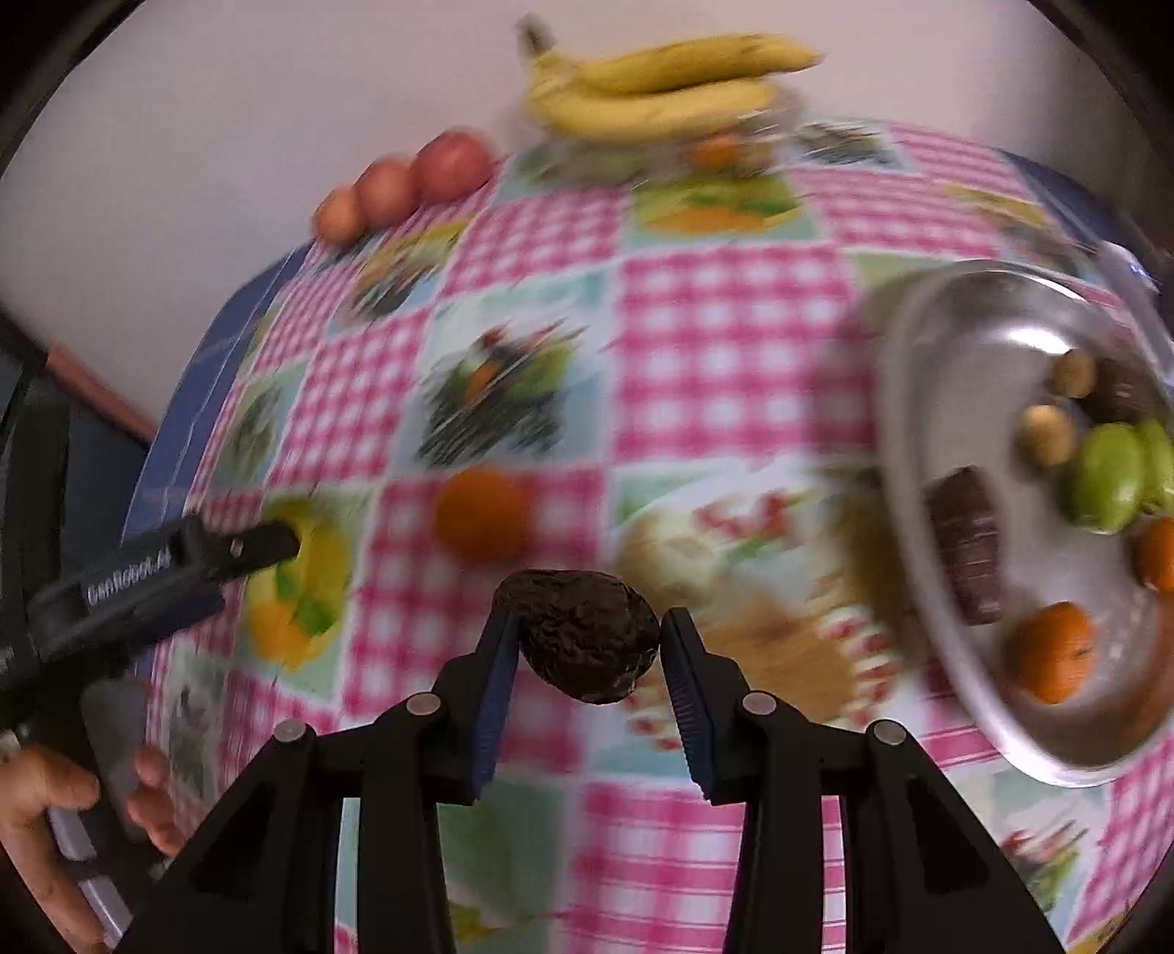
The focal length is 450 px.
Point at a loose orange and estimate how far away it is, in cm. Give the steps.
Location: (481, 514)
Opposite edges: (483, 466), (483, 566)
Span in the image = 566 - 466 = 100 px
Actual span ≈ 3.9 cm
Depth = focal length · actual span / span in the image = 450 · 3.9 / 100 = 17.6 cm
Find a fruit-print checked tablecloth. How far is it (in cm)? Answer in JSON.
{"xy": [734, 344], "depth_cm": 18.8}
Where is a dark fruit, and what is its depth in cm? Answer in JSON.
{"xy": [964, 543], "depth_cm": 10.8}
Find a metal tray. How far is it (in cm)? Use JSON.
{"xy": [902, 366], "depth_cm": 12.9}
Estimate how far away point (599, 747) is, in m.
0.146
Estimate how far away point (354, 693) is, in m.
0.182
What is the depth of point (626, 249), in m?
0.229
